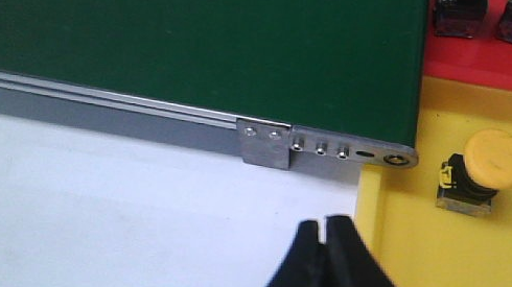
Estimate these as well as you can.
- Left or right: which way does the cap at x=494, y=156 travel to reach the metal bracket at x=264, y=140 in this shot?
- left
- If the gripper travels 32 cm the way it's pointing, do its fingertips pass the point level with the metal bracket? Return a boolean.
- true
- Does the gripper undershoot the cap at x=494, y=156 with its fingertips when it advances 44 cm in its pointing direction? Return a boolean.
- false
